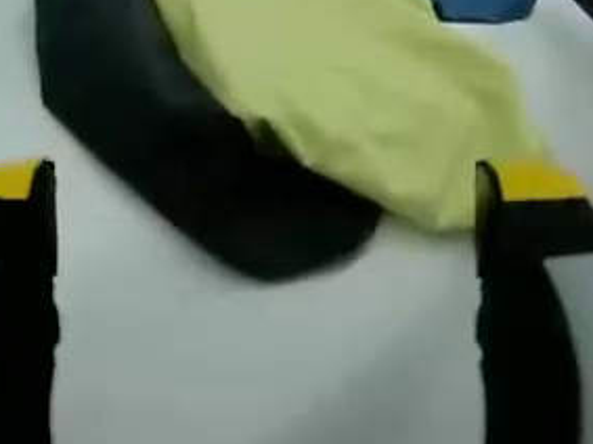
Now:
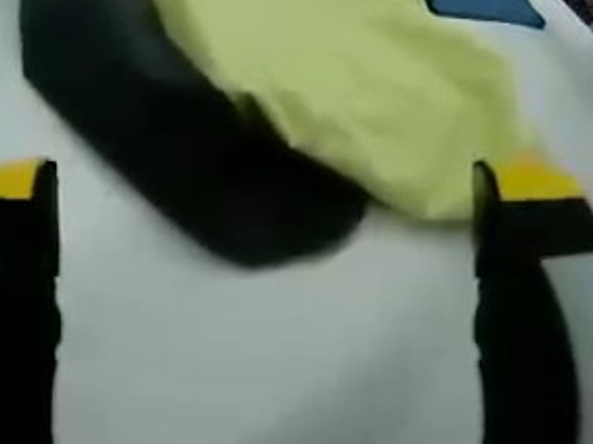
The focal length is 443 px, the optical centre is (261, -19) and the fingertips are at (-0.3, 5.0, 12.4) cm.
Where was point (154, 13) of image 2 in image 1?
[168, 39]
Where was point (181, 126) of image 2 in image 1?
[197, 150]
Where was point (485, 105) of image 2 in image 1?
[496, 114]
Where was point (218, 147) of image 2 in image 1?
[232, 167]
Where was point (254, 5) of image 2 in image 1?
[265, 23]
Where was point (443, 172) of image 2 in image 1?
[453, 182]
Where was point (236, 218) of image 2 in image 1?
[249, 234]
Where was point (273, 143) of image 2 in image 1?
[287, 163]
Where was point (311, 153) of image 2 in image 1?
[324, 172]
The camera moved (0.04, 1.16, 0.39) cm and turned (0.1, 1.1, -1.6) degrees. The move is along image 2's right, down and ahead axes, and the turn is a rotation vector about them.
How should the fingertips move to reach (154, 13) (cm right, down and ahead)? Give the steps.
Same point in image 1: (168, 39)
Lens distortion: small
Without the rotation = (168, 39) rotated by (-0.1, -1.1, 1.6) degrees = (157, 37)
Disparity in y = 37 - 13 = 24 px
Pixels from centre = 37 - (-19) = 56 px
Depth = (focal length * move down - pixels from centre * move ahead) / disparity = (443 * 1.16 - 56 * 0.39) / 24 = (513.88 - 21.84) / 24 = 492.04 / 24 = 20.5 cm
Right of the camera = (x - centre x) * depth / focal length = (154 - 261) * 20.5 / 443 = -5.0 cm
Down from the camera = (y - centre y) * depth / focal length = (13 - (-19)) * 20.5 / 443 = 1.5 cm
Offset = (right, down, depth) - fingertips = (-5.0, 1.5, 20.5) - (-0.3, 5.0, 12.4) = (-4.7, -3.5, 8.1) cm
Between the fingers? no
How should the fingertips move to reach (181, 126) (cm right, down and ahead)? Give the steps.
Same point in image 1: (197, 150)
Lens distortion: too large to triangulate
Depth: about 16.8 cm
Right of the camera: about -3.2 cm
Down from the camera: about 5.8 cm
Offset = (right, down, depth) - fingertips = (-3.2, 5.8, 16.8) - (-0.3, 5.0, 12.4) = (-2.9, 0.8, 4.4) cm
Between the fingers? no
